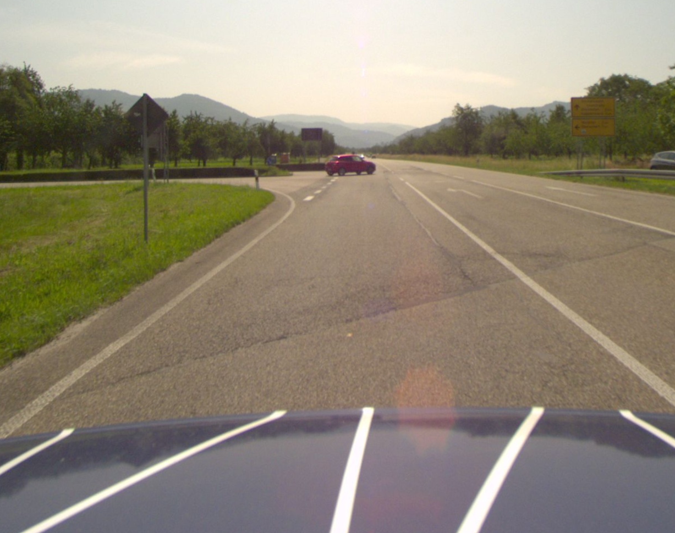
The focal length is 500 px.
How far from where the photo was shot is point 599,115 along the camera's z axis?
24892 mm

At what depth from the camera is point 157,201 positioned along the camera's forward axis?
70.1 feet

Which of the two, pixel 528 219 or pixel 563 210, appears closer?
pixel 528 219

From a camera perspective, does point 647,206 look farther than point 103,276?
Yes

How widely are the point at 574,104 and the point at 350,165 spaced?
15.8 metres

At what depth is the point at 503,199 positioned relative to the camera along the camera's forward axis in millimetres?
16876

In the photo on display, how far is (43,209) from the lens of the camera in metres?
19.8

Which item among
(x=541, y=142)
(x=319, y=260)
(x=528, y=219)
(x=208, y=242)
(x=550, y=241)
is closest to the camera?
(x=319, y=260)

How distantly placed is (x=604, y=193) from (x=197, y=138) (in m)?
61.1

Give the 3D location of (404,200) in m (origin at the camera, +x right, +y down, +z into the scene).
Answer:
(2.43, -2.37, 17.61)

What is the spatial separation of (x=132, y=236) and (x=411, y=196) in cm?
1072

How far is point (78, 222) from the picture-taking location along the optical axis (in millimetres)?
15354

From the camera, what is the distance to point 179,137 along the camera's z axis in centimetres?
6232

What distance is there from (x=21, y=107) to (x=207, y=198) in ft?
191

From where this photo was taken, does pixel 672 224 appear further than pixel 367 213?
No

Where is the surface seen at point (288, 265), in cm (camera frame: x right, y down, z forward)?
(-73, -6, 797)

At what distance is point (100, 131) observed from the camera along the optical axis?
5985 cm

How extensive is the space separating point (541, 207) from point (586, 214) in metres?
1.82

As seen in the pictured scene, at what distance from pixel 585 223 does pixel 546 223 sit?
873 millimetres

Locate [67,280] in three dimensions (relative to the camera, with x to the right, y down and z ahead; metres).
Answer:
(-3.78, 0.13, 7.55)

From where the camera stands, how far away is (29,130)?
59.5 m

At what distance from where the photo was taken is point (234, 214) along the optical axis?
527 inches

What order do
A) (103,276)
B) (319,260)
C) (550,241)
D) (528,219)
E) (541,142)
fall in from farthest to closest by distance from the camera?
(541,142)
(528,219)
(550,241)
(319,260)
(103,276)
